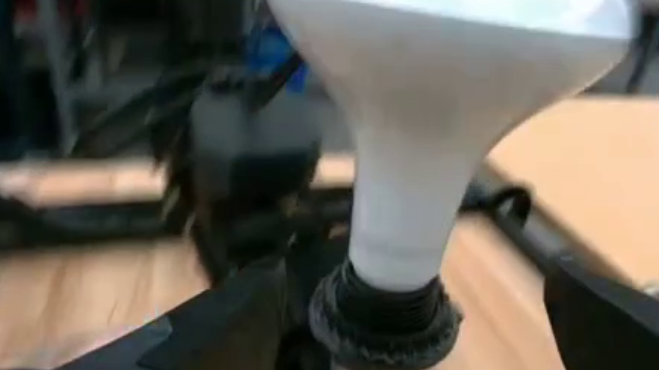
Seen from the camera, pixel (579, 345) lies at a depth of 8.7 cm.
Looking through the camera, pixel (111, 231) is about 51.2 cm away.
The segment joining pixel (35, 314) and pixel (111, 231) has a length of 10.5 cm.
